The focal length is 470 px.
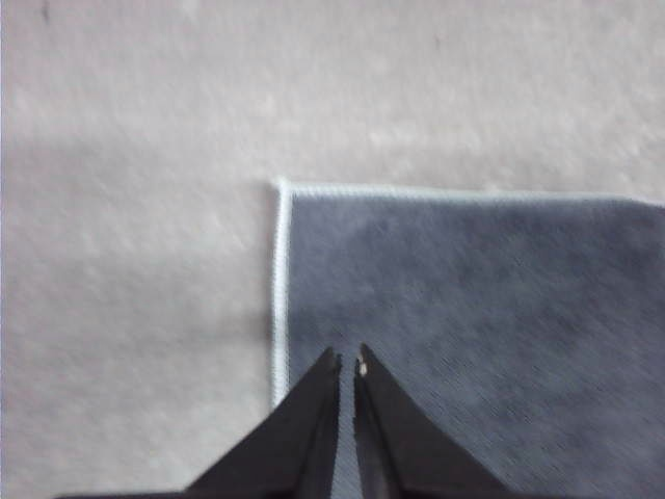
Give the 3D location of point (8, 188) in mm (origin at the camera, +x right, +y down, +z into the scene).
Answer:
(-161, -29, 227)

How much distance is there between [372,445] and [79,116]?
239 mm

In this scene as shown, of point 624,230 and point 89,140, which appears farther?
point 624,230

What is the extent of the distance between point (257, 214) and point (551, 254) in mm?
178

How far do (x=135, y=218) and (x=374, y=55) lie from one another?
0.183 meters

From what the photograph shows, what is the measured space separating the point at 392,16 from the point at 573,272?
208 mm

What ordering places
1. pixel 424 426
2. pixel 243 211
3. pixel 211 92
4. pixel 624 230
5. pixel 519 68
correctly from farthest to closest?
1. pixel 519 68
2. pixel 624 230
3. pixel 211 92
4. pixel 243 211
5. pixel 424 426

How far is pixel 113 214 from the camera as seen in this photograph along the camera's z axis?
23.5 centimetres

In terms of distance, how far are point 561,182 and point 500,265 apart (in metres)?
0.081

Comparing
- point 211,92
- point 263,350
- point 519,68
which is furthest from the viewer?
point 519,68

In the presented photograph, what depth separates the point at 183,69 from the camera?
0.273 m

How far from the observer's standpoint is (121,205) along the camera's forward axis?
23.7 cm

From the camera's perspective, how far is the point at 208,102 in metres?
0.269

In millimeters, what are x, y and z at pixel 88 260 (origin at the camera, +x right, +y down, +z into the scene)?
(-121, 6, 224)

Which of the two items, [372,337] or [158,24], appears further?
[158,24]

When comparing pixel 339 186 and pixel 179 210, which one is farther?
pixel 339 186

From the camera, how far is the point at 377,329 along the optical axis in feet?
0.804

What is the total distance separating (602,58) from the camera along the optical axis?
365 millimetres

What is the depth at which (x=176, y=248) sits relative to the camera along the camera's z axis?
0.774 feet

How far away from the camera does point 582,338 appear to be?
0.890 ft

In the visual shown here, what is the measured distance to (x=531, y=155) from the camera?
0.314 metres

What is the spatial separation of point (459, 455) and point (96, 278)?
0.654ft

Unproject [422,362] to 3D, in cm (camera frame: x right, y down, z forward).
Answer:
(3.9, 5.9, 24.3)
